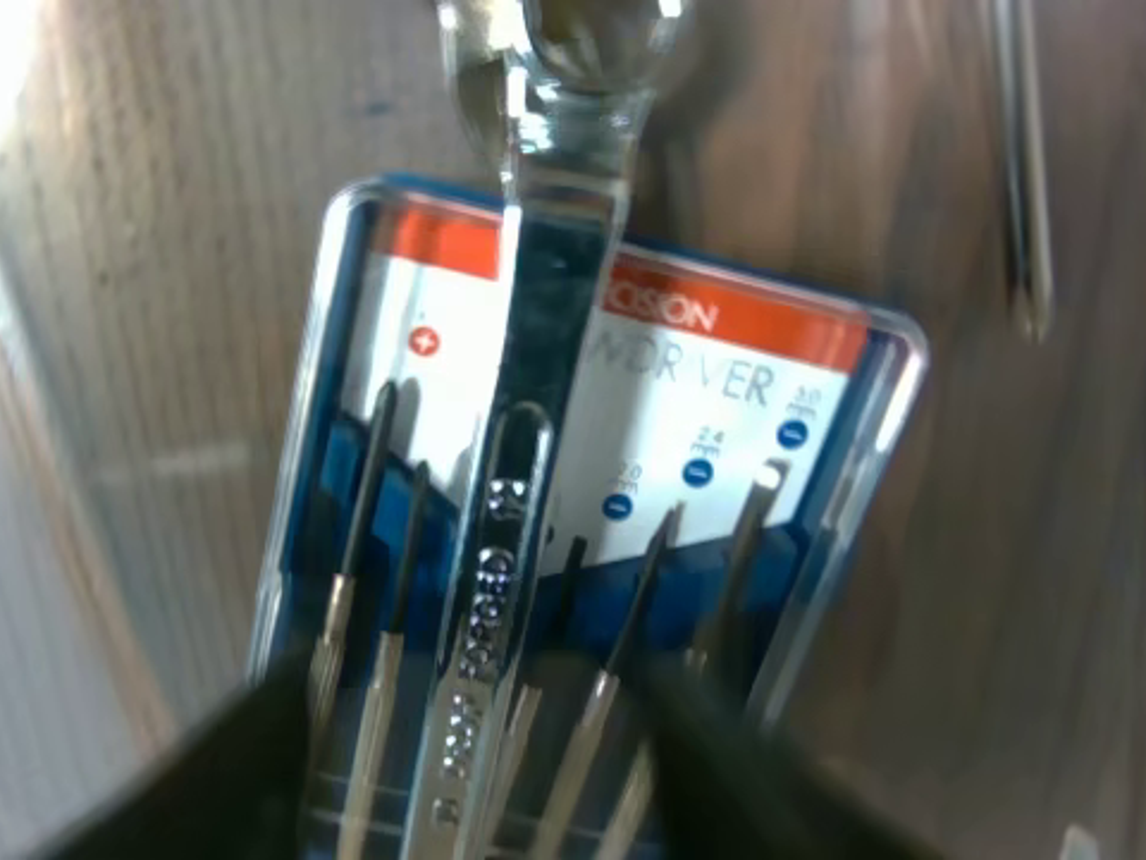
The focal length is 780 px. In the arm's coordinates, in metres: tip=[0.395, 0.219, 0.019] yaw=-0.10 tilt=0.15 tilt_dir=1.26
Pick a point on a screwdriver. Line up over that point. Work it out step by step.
Screwdriver: at (583, 744)
Going straight down, the gripper lands at: (474, 658)
Gap right in the image ~ 0.016 m
Gap up in the image ~ -0.019 m
Image right, in the arm's axes = (cos(yaw), sin(yaw)) = (cos(-0.10), sin(-0.10)) = (0.995, -0.100)
Image up, in the arm's axes = (-sin(yaw), cos(yaw)) = (0.100, 0.995)
Move = gap right * image right + gap up * image up = 0.016 * (0.995, -0.100) + (-0.019) * (0.100, 0.995) = (0.014, -0.021) m
Target = tip + move = (0.395, 0.219) + (0.014, -0.021) = (0.409, 0.198) m
Length of the move = sqrt(0.014**2 + (-0.021)**2) = 0.025 m
Lined up before the move (within 0.02 m)? 0.025 >= 0.02, so no
